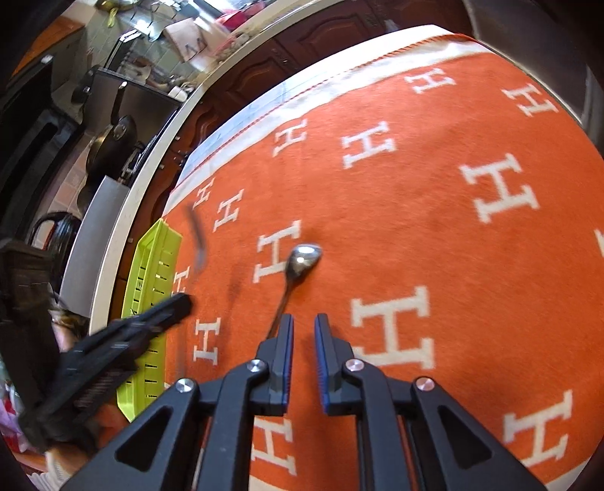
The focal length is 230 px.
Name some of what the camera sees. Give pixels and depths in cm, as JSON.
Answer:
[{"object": "lime-green slotted plastic tray", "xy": [150, 295], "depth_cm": 25.6}, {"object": "small silver metal spoon", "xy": [298, 268], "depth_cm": 16.3}]

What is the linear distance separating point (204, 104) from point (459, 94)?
2.942 feet

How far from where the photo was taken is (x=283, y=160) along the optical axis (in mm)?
232

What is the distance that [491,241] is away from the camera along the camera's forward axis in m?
0.096

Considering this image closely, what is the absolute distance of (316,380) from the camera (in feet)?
0.423

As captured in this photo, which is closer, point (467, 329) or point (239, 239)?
point (467, 329)

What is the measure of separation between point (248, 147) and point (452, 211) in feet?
0.927

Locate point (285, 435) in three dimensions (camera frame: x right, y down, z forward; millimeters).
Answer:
(-12, 119, 124)

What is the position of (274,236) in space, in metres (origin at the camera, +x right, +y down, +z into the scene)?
(-0.024, -0.020, 0.196)

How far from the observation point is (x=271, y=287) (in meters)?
0.177

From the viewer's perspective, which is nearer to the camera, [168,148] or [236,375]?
[236,375]

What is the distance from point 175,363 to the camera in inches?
8.93

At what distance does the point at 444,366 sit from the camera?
92 millimetres

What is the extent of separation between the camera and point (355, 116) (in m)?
0.194

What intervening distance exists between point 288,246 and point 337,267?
0.050m

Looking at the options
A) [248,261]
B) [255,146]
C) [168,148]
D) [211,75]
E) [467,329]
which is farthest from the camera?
[211,75]

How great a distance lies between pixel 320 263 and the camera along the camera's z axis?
0.521 feet
